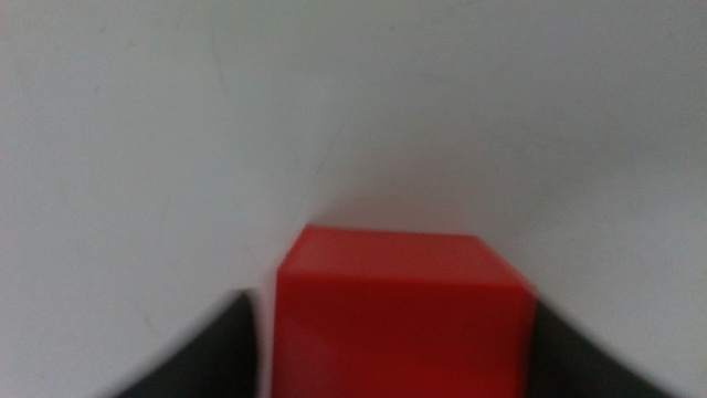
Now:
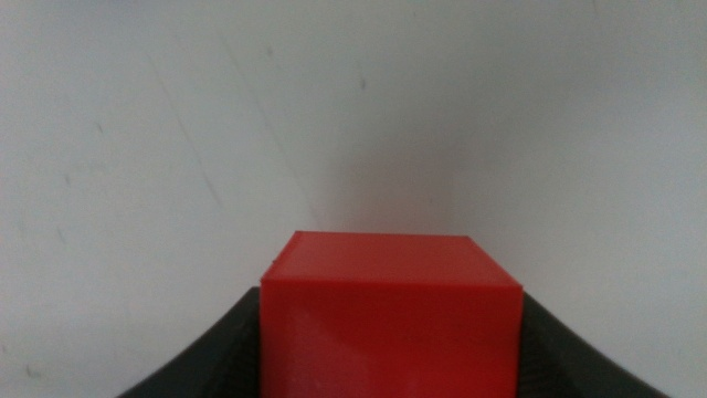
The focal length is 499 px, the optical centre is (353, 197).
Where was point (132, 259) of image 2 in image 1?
out of view
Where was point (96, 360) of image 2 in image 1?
out of view
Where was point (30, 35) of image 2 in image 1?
out of view
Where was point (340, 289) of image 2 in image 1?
moved
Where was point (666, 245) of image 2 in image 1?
[12, 335]
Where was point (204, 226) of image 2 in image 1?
out of view
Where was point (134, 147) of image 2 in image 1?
out of view
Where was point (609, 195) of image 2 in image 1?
out of view
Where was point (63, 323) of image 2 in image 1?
out of view
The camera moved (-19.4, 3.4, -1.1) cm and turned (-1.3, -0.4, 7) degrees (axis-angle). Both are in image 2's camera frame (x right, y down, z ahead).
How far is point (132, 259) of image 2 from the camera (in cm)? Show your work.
Same point in image 1: out of view, so can't triangulate
Estimated depth ≈ 15.9 cm
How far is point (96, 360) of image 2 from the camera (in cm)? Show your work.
Same point in image 1: out of view, so can't triangulate
Estimated depth ≈ 16.4 cm
